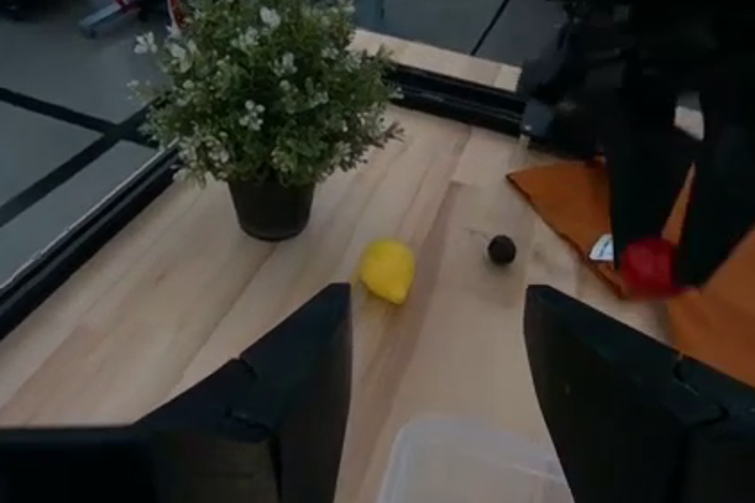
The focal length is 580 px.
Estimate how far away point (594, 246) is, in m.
0.53
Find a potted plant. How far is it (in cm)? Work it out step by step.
Position in the image: (267, 101)
Edges: (177, 175), (352, 6)
Size in the image = √((352 − 177)² + (175 − 6)²) = 243 px
Actual size ≈ 16.7 cm
Distance from the camera = focal length × actual size ÷ size in the image = 580 × 16.7 ÷ 243 = 39.9 cm
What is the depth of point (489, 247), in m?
0.53
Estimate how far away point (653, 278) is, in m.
0.21
